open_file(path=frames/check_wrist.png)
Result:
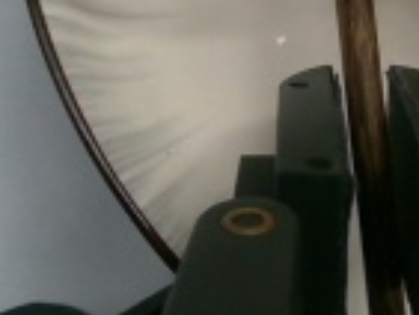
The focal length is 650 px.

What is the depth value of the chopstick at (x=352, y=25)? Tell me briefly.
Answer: 0.087 metres, roughly.
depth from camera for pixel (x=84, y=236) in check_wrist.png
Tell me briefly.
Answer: The camera is 0.116 metres from pixel (x=84, y=236) in check_wrist.png.
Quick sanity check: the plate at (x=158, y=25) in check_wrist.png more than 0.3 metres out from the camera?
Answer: No
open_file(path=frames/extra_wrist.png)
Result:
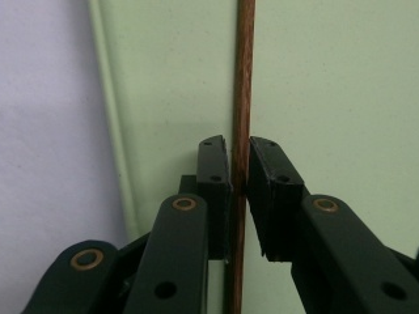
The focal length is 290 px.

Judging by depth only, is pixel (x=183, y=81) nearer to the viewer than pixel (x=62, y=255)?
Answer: No
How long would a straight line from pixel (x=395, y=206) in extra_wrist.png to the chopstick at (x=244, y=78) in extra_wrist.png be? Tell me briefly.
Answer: It comes to 0.104 metres.
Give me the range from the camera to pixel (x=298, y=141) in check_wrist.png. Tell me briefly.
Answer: 0.080 metres.
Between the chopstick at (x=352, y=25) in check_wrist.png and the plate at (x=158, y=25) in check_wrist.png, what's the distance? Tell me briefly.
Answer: Just about 0.039 metres.
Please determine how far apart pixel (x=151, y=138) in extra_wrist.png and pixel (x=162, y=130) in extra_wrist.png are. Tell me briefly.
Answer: Just about 0.005 metres.
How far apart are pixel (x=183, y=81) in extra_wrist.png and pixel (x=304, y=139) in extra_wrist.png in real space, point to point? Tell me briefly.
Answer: About 0.060 metres apart.
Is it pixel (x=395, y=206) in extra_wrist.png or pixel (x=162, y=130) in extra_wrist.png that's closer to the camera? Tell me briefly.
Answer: Pixel (x=162, y=130) in extra_wrist.png is in front.
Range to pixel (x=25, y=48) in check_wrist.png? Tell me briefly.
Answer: Roughly 0.118 metres.
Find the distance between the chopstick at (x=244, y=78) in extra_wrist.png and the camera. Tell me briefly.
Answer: Approximately 0.118 metres.
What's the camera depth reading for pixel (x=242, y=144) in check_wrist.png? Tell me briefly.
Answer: Looks like 0.115 metres.
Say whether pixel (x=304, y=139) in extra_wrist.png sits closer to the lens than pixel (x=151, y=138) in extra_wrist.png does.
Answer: No
